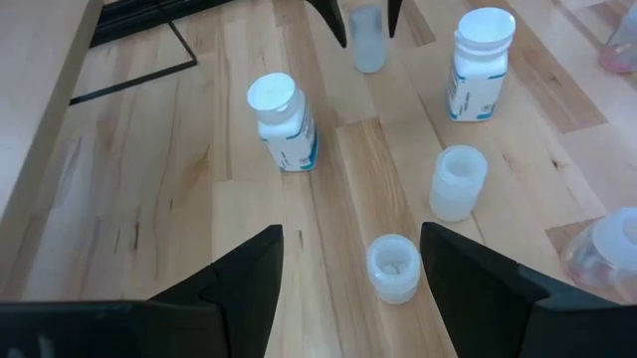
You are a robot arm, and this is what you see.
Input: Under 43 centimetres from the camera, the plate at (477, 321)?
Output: not in frame
Input: Find a small bottle and give the pixel.
Output: (394, 266)
Input: I'd like the distance from the camera to the point at (305, 43). Roughly is fine. Spell it out.
Output: forty centimetres
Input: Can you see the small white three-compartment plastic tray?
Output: nope
